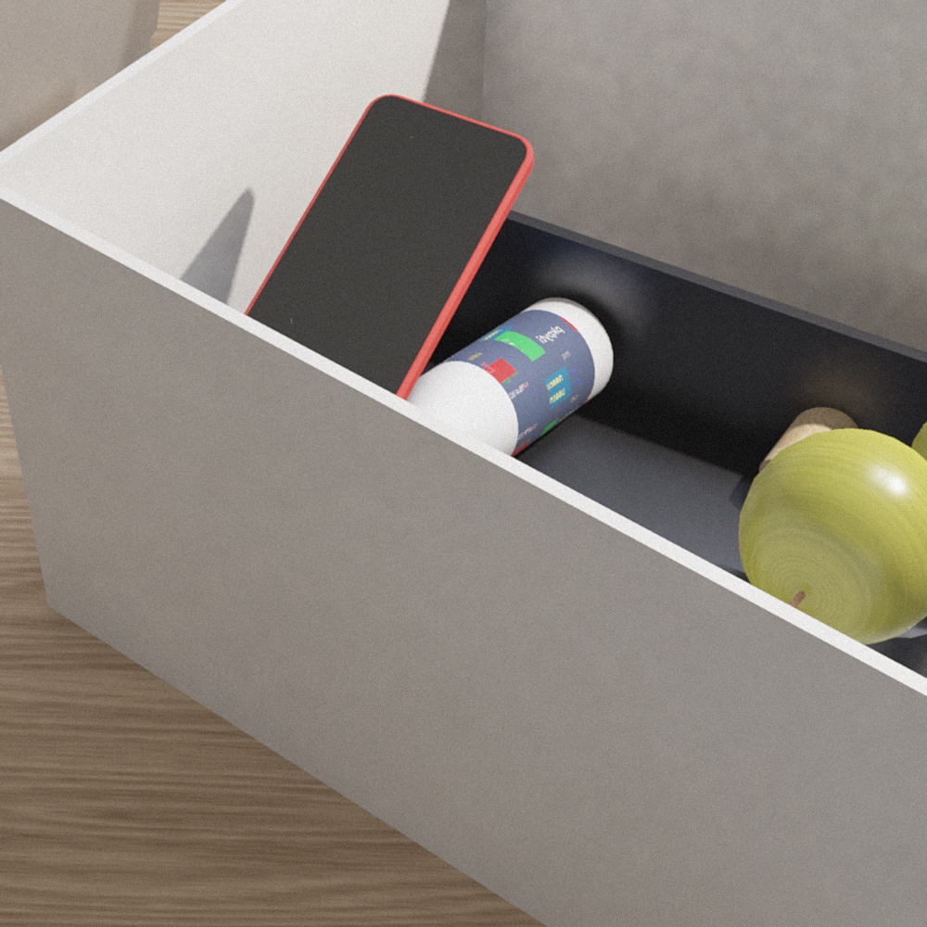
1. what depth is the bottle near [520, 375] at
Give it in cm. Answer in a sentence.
Measured from the camera, the bottle near [520, 375] is 73.6 cm away.
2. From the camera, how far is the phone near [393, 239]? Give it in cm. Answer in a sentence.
The camera sees the phone near [393, 239] at a depth of 69.3 cm.
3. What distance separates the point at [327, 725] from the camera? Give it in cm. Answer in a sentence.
Along the camera's viewing axis, the point at [327, 725] is 69.4 cm out.
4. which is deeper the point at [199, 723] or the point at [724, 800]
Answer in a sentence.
As for the point at [199, 723] and the point at [724, 800], the farther away is the point at [199, 723].
